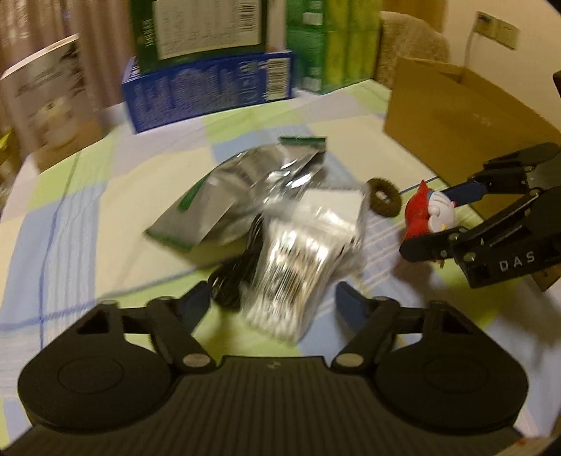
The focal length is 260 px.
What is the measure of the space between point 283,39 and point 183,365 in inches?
21.16

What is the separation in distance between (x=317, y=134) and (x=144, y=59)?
10.69 inches

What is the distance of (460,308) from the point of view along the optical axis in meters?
0.181

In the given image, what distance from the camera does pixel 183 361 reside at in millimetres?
59

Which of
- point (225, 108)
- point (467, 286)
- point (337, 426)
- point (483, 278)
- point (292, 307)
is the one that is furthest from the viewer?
point (225, 108)

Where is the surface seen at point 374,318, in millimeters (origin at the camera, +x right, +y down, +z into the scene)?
(35, 34, 83)

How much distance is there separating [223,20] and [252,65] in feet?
0.297

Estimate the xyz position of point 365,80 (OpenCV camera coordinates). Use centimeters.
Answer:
(22.2, -34.4, 54.2)

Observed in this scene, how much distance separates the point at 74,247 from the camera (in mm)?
212

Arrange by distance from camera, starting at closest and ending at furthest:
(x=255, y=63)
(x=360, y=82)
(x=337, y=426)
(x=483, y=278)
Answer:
(x=337, y=426) < (x=483, y=278) < (x=255, y=63) < (x=360, y=82)

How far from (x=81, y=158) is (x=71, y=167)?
23 mm

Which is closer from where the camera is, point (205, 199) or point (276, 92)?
point (205, 199)

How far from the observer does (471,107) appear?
0.210 metres

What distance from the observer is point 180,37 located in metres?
0.280

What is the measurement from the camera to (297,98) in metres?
0.435

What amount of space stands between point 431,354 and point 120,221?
0.899ft

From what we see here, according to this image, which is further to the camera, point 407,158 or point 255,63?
point 255,63

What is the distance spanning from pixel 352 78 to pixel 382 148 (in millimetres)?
271

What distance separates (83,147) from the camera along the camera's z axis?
0.330m

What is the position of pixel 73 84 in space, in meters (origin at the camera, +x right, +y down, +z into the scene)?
(-0.292, -0.202, 0.256)

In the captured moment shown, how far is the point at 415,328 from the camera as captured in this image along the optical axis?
0.272 ft

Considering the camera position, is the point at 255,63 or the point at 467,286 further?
the point at 255,63

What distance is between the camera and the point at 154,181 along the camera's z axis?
0.908 ft
